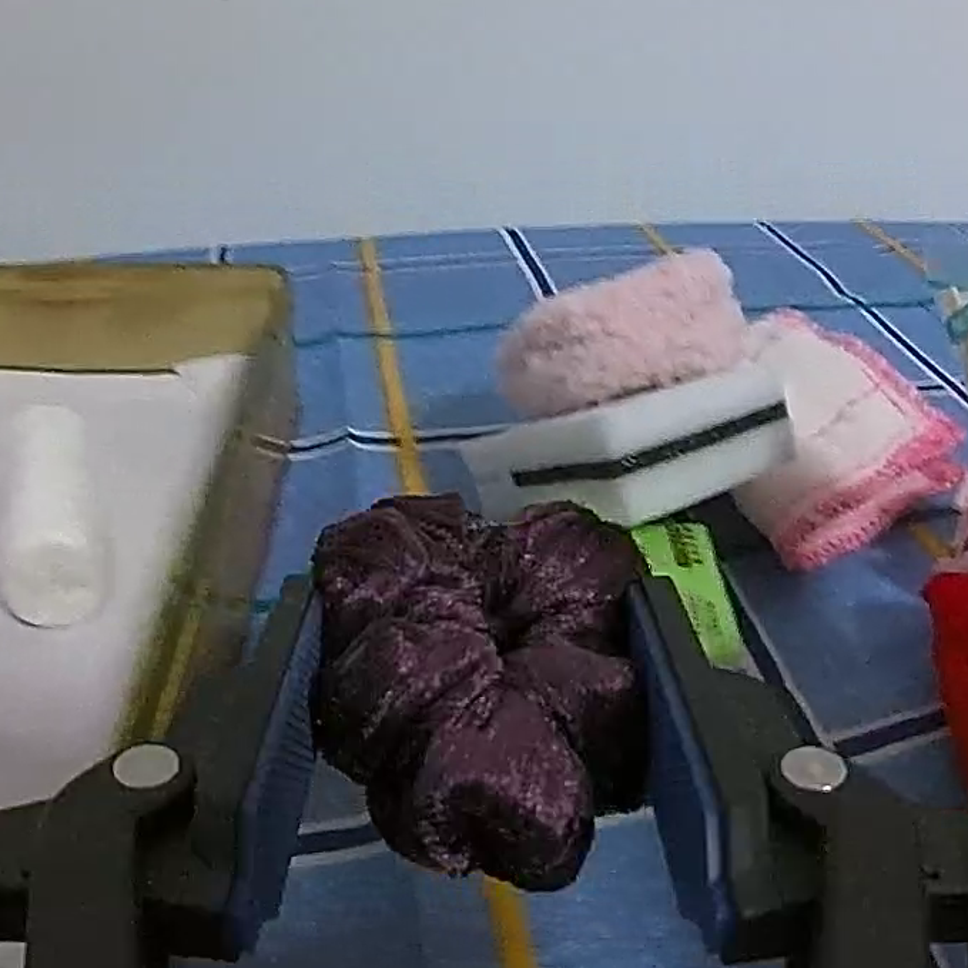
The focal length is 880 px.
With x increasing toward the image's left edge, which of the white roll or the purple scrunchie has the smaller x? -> the purple scrunchie
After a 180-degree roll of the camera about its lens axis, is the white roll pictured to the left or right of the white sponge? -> right
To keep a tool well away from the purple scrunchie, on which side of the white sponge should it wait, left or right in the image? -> right
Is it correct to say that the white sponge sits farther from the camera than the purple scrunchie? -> yes
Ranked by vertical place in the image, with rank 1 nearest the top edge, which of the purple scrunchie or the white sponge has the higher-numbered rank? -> the purple scrunchie
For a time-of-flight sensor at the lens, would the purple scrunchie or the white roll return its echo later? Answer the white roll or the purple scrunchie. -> the white roll
